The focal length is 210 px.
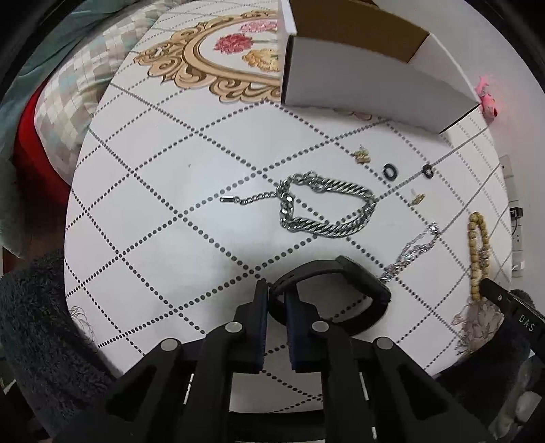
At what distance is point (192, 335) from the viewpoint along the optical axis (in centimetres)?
12.8

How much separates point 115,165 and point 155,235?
0.263 ft

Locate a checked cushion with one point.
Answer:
[75, 99]

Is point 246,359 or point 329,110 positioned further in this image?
point 329,110

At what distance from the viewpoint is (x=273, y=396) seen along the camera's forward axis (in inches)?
4.94

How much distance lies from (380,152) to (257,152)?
0.102 metres

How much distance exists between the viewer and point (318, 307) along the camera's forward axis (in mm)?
135

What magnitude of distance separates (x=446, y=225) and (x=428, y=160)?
6.5 cm

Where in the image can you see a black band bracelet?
(361, 281)

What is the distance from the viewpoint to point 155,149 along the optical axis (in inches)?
5.53

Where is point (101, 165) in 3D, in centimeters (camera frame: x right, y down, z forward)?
(-16.0, -6.1, 13.6)

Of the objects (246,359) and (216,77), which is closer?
(246,359)

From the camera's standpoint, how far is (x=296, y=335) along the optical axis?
0.249ft

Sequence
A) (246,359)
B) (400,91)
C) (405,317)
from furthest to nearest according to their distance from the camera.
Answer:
1. (405,317)
2. (400,91)
3. (246,359)

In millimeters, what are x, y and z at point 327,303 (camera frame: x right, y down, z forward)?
(37, 49, 135)

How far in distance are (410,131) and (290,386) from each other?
250mm

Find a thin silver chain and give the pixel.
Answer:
[410,250]

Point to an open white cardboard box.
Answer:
[368, 82]

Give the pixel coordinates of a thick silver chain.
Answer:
(324,204)

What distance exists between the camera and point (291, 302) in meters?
0.101

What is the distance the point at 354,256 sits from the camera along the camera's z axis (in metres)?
0.140

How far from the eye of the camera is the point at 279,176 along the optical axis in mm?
143
